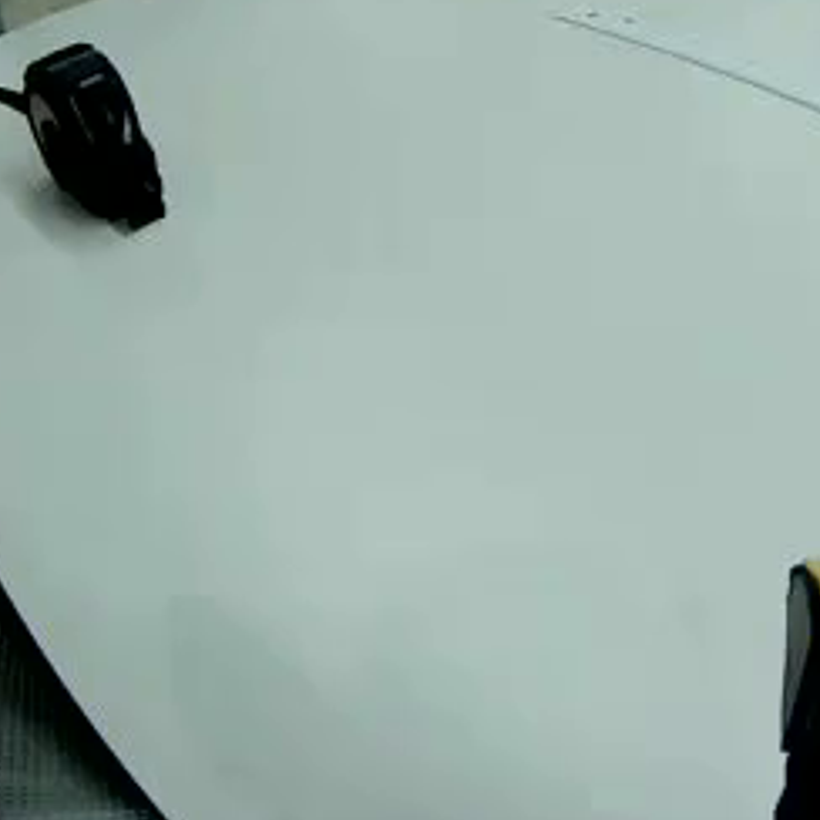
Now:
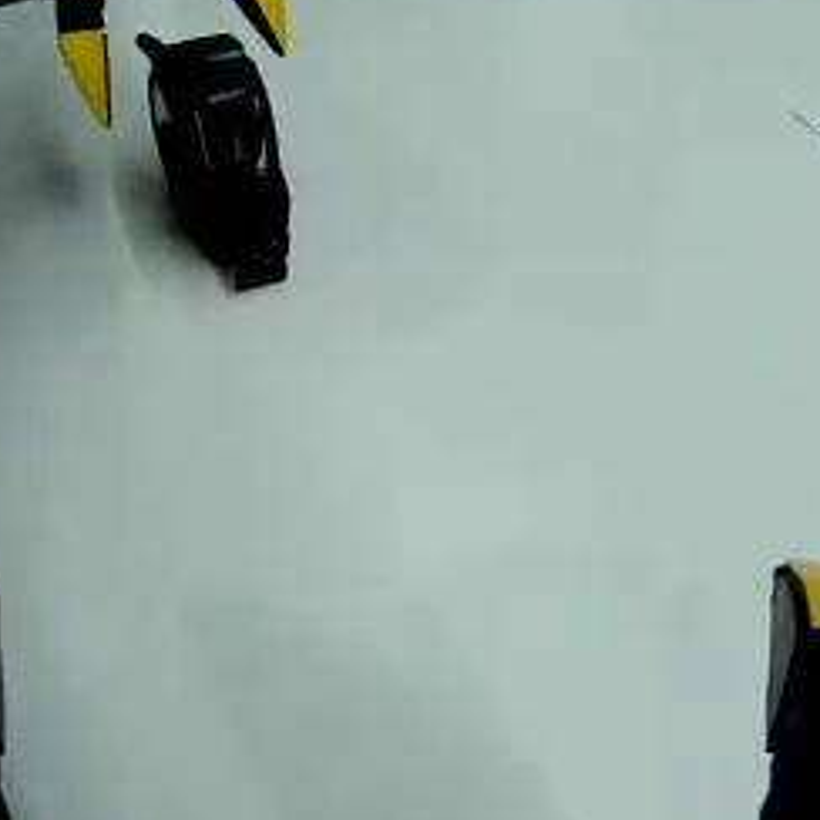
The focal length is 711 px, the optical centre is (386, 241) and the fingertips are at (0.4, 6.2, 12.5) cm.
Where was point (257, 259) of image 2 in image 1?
[139, 206]
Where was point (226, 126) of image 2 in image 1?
[97, 102]
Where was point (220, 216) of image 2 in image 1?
[100, 183]
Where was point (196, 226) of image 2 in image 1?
[82, 195]
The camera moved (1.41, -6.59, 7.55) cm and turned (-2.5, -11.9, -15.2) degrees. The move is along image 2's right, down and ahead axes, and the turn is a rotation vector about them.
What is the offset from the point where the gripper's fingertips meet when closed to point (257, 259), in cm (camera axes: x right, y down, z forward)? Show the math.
Same point in image 1: (139, 206)
Lens distortion: small
Corrected for the turn = (139, 206) rotated by (2.5, 11.9, 15.2) degrees = (314, 135)
Parallax in y = 135 - 259 = -124 px
Pixels from centre = 135 - 241 = -106 px
Depth = (focal length * move down - pixels from centre * move ahead) / parallax = (711 * (-6.59) - (-106) * 7.55) / (-124) = (-4685.49 - (-800.3)) / (-124) = -3885.19 / (-124) = 31.3 cm
Right of the camera = (x - centre x) * depth / focal length = (257 - 386) * 31.3 / 711 = -5.7 cm
Down from the camera = (y - centre y) * depth / focal length = (259 - 241) * 31.3 / 711 = 0.8 cm
Offset = (right, down, depth) - fingertips = (-5.7, 0.8, 31.3) - (0.4, 6.2, 12.5) = (-6.1, -5.4, 18.8) cm
Would the fingertips close on that exact spot? no
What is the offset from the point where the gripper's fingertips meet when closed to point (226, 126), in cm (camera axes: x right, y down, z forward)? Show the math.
Same point in image 1: (97, 102)
Lens distortion: too large to triangulate
Estimated depth ~ 29.3 cm
Right of the camera ~ -6.8 cm
Down from the camera ~ -4.9 cm
Offset = (right, down, depth) - fingertips = (-6.8, -4.9, 29.3) - (0.4, 6.2, 12.5) = (-7.2, -11.1, 16.8) cm
Would the fingertips close on that exact spot? no
